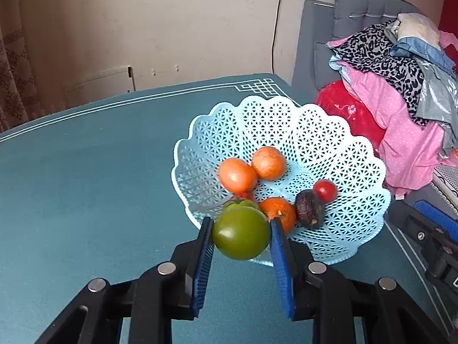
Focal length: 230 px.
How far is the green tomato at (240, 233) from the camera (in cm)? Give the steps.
Real size ≈ 2.7 cm
Endpoints: (240, 260), (242, 206)
Apparent size = √((242 - 240)² + (260 - 206)²) = 54 px
Distance = focal length × real size / apparent size = 230 × 2.7 / 54 = 11.5 cm
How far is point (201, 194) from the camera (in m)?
0.218
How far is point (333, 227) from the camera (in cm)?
21.9
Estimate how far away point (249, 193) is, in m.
0.236
